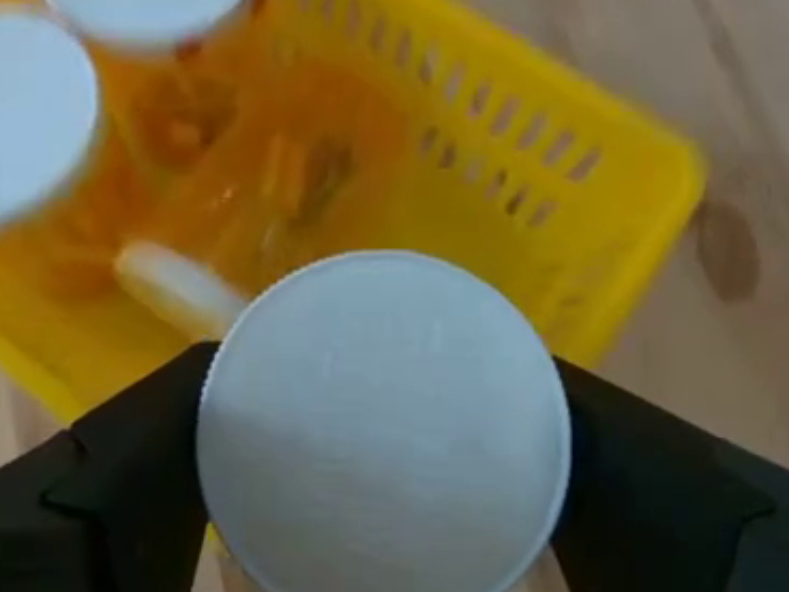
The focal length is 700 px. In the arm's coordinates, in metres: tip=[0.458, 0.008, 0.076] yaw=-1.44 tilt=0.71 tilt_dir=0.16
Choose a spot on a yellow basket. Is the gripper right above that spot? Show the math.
Yellow basket: at (547, 196)
Going straight down, the gripper lands at: (379, 384)
Gap right in the image ≈ 0.044 m
Gap up in the image ≈ 0.052 m
Image right, in the arm's axes = (cos(yaw), sin(yaw)) = (cos(-1.44), sin(-1.44)) = (0.130, -0.991)
Image up, in the arm's axes = (-sin(yaw), cos(yaw)) = (0.991, 0.130)
Move = gap right × image right + gap up × image up = 0.044 × (0.130, -0.991) + 0.052 × (0.991, 0.130) = (0.057, -0.037) m
New position = tip + move = (0.458, 0.008) + (0.057, -0.037) = (0.515, -0.029) m
Length of the move = √(0.057² + (-0.037)²) = 0.068 m
Lined up (within 0.02 m)? 0.068 ≥ 0.02, so no
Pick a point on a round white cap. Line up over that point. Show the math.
Round white cap: at (384, 415)
Going straight down, the gripper lands at: (379, 384)
Gap right in the image ≈ -0.001 m
Gap up in the image ≈ -0.009 m
Image right, in the arm's axes = (cos(yaw), sin(yaw)) = (cos(-1.44), sin(-1.44)) = (0.130, -0.991)
Image up, in the arm's axes = (-sin(yaw), cos(yaw)) = (0.991, 0.130)
Move = gap right × image right + gap up × image up = -0.001 × (0.130, -0.991) + (-0.009) × (0.991, 0.130) = (-0.009, 0.000) m
New position = tip + move = (0.458, 0.008) + (-0.009, 0.000) = (0.449, 0.008) m
Length of the move = √((-0.009)² + 0.000²) = 0.009 m
Lined up before moving (within 0.02 m)? 0.009 < 0.02, so yes
